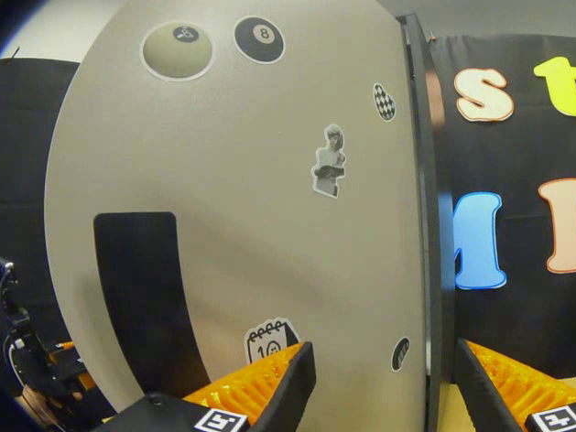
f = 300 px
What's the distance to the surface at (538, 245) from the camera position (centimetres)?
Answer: About 55 cm
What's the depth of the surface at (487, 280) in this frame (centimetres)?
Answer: About 62 cm
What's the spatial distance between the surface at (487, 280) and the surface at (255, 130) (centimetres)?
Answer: About 74 cm
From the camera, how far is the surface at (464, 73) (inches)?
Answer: About 29 in
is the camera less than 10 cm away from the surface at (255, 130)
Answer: No
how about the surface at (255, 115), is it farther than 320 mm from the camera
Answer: No
